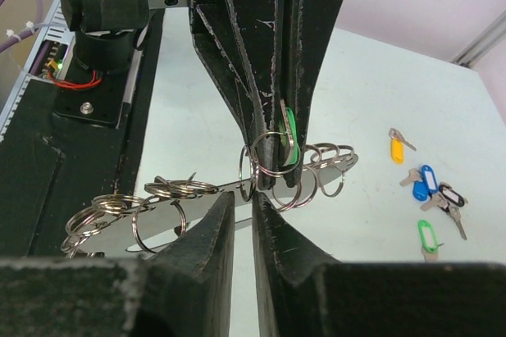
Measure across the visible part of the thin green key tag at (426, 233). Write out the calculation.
True size ~ 4.6 cm
Edge pixels: (422, 220), (433, 253)
Size in the image = sqrt((433 - 422)**2 + (253 - 220)**2) = 35 px
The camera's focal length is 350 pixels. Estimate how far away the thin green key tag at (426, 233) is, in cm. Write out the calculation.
Distance = focal length * true size / size in the image = 350 * 4.6 / 35 = 46.0 cm
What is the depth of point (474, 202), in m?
0.56
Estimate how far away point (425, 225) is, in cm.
49.7
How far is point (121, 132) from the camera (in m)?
0.41
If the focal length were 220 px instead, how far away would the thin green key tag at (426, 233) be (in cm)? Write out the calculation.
Distance = focal length * true size / size in the image = 220 * 4.6 / 35 = 28.9 cm
